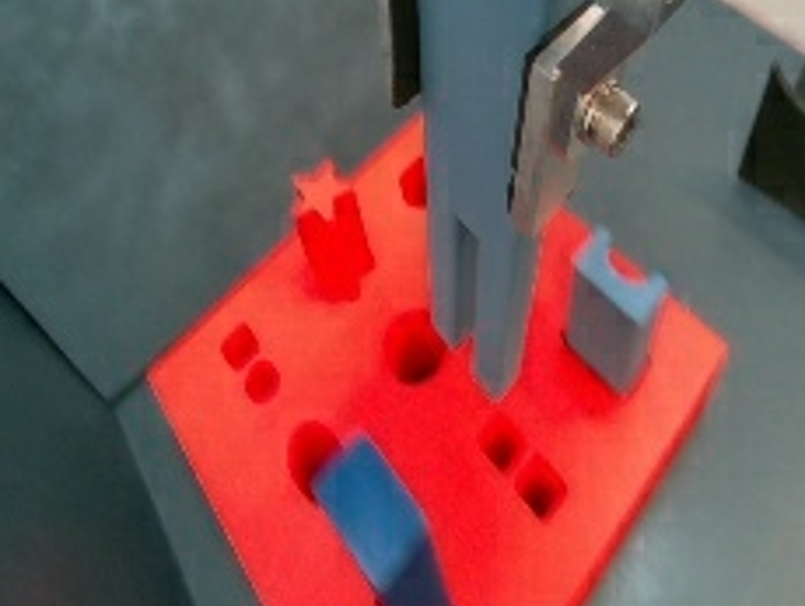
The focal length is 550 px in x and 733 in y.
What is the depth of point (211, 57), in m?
0.394
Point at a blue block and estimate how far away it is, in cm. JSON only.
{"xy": [369, 506], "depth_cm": 16.2}
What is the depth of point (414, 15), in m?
0.142
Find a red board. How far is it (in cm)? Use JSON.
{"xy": [526, 499], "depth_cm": 28.4}
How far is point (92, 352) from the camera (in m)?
0.361
